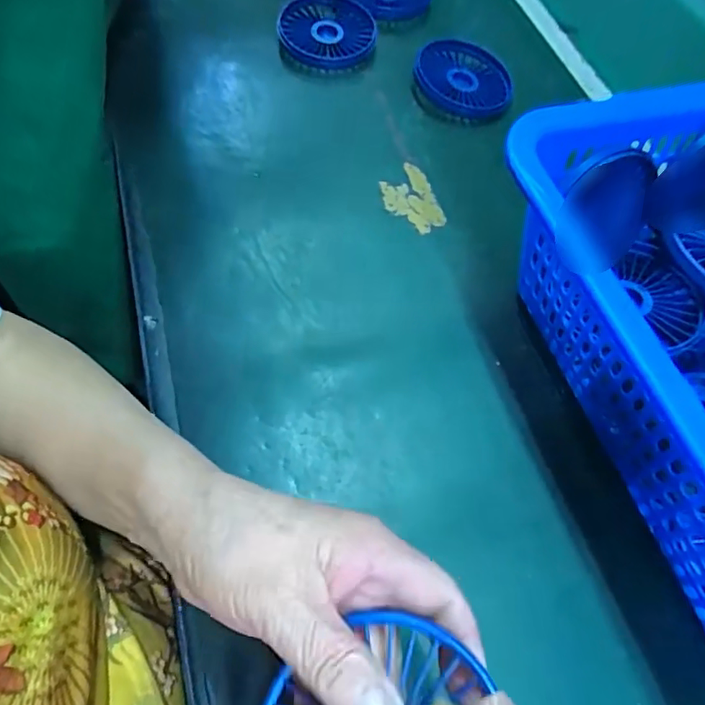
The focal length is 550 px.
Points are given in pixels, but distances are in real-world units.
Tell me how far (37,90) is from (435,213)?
0.31 m

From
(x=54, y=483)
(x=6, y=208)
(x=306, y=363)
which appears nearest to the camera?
(x=54, y=483)

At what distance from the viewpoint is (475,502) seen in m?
0.30

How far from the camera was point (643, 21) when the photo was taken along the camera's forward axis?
122.8 centimetres

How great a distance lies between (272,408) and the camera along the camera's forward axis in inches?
12.85

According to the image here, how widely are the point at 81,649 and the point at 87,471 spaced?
0.07 m

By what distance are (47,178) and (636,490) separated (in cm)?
50.4

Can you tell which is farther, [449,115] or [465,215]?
[449,115]

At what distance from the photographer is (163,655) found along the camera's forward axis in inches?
11.76

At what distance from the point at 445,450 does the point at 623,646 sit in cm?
13.2

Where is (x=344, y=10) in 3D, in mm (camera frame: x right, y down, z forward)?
(-8, -328, 525)

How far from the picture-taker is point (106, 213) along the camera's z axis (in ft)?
1.66

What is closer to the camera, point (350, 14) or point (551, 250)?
point (551, 250)

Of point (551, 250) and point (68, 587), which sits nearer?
point (68, 587)

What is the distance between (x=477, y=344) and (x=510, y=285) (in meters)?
0.05

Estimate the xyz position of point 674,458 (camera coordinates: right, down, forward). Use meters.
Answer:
(0.148, 0.049, 0.253)

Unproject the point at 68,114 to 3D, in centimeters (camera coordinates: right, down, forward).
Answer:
(-22.4, -18.7, 43.1)

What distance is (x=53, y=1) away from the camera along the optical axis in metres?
0.35

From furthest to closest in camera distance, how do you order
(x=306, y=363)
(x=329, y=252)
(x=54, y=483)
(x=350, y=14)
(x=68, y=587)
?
(x=350, y=14) → (x=329, y=252) → (x=306, y=363) → (x=54, y=483) → (x=68, y=587)

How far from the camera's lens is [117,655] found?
279 mm

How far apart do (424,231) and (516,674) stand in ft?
0.94

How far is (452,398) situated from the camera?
33.8 centimetres

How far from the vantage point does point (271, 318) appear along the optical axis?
1.191 ft
